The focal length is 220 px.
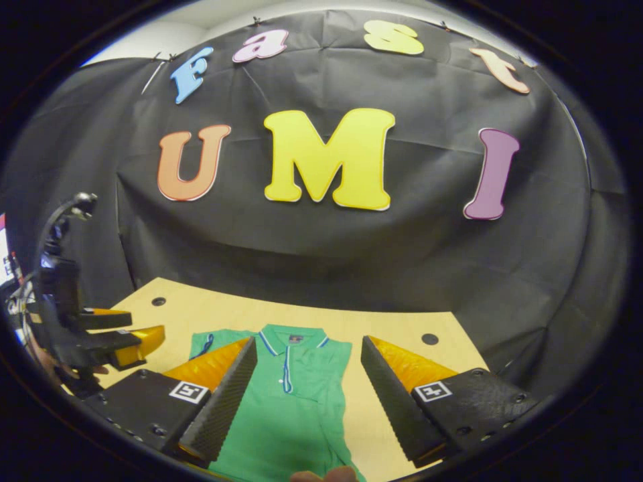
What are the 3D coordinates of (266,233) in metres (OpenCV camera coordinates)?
(-0.162, -0.024, 0.625)

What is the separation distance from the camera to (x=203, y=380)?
0.074 m

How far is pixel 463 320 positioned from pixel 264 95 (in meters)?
1.080

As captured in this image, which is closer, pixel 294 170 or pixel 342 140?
pixel 342 140

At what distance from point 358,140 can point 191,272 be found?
0.788 meters

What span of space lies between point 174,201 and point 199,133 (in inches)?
11.38

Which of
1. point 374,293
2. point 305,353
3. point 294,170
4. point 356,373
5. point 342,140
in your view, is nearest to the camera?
point 356,373

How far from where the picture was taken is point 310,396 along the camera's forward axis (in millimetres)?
307

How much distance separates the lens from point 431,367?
8.7cm

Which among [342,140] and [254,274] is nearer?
[342,140]

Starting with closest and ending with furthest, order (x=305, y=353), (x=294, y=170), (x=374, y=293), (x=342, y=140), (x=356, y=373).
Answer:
(x=356, y=373), (x=305, y=353), (x=342, y=140), (x=294, y=170), (x=374, y=293)

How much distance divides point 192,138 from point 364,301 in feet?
2.848

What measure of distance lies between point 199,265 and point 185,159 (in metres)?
0.448

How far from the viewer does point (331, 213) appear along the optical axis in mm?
579

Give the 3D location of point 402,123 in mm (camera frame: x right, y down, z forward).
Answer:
(219, -351, 456)

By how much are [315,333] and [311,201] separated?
0.403 m

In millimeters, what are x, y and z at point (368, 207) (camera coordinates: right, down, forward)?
(124, -101, 548)

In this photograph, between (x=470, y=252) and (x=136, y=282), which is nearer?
(x=470, y=252)

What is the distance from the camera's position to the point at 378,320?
58.4cm

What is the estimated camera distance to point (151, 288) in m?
0.580

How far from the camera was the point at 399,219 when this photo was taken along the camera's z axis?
1.783 feet

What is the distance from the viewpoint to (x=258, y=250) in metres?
0.644

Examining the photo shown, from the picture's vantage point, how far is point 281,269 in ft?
2.167
